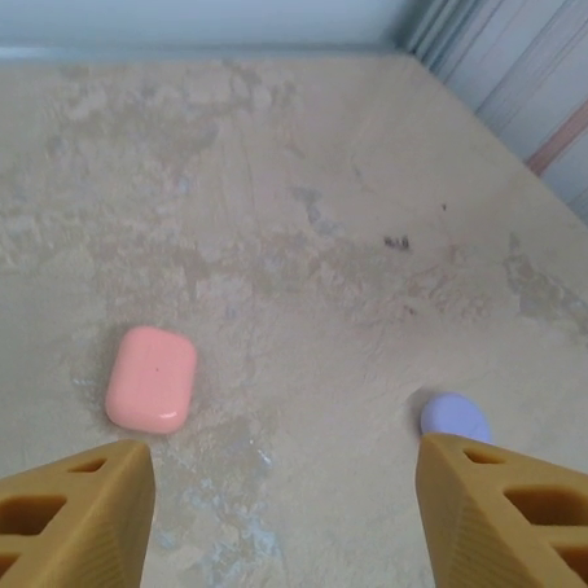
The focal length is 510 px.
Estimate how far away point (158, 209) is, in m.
0.375
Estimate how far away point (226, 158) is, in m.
0.438
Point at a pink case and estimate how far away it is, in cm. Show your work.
Pixel: (150, 381)
Endpoints: (141, 431), (163, 331)
Span in pixels = sqrt((163 - 141)**2 + (431 - 331)**2) = 102 px
Real span ~ 5.6 cm
Depth = focal length * real span / span in pixels = 510 * 5.6 / 102 = 28.0 cm
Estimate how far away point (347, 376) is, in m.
0.349
